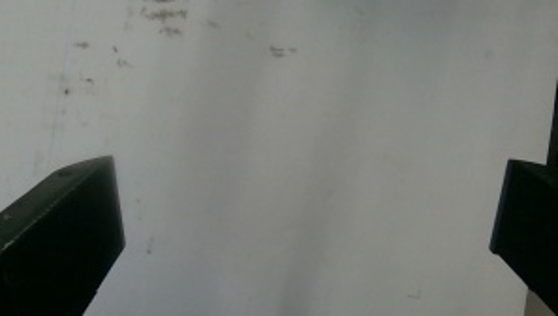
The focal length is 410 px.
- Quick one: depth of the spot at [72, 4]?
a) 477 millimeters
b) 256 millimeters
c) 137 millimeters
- b) 256 millimeters
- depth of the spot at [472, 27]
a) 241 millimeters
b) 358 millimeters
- a) 241 millimeters
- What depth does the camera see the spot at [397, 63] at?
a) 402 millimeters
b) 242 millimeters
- b) 242 millimeters
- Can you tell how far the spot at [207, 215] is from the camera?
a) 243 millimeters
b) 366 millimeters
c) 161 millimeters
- a) 243 millimeters
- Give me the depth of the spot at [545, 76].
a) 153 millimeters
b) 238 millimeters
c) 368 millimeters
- b) 238 millimeters
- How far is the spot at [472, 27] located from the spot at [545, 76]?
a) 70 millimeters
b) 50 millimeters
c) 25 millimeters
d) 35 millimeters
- b) 50 millimeters
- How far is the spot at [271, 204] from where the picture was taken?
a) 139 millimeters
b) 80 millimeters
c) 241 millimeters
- c) 241 millimeters
